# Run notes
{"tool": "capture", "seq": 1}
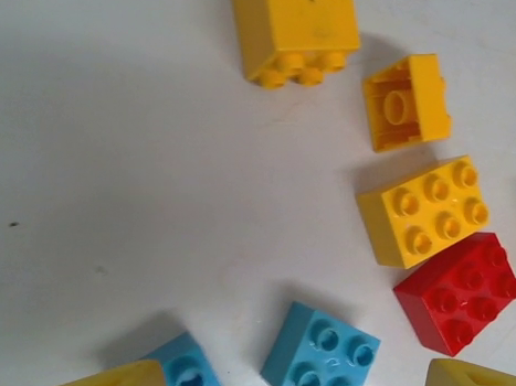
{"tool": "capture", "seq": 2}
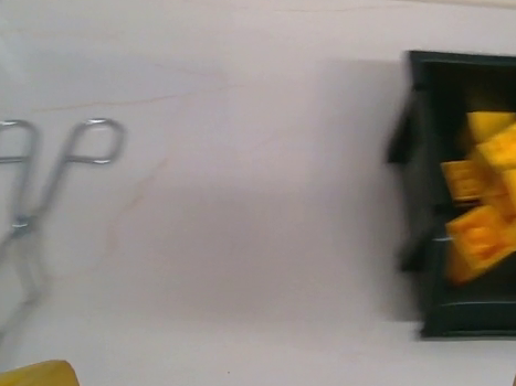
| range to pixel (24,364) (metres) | 0.26 |
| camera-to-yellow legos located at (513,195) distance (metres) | 0.25 |
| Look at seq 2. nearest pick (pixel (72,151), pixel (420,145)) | pixel (420,145) |
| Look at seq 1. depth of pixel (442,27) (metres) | 0.20 |
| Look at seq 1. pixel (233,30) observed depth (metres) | 0.17 |
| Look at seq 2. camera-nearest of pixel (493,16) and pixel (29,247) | pixel (29,247) |
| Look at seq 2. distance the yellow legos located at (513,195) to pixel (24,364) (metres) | 0.31 |
